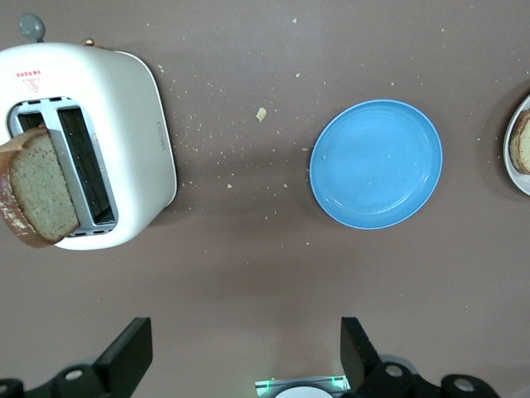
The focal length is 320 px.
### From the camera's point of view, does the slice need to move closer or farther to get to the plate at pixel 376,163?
Farther.

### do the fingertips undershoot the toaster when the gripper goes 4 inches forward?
Yes.

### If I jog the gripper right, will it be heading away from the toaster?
Yes.

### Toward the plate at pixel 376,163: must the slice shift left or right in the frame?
Right.

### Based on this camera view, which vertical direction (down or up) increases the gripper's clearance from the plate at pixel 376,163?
Down.

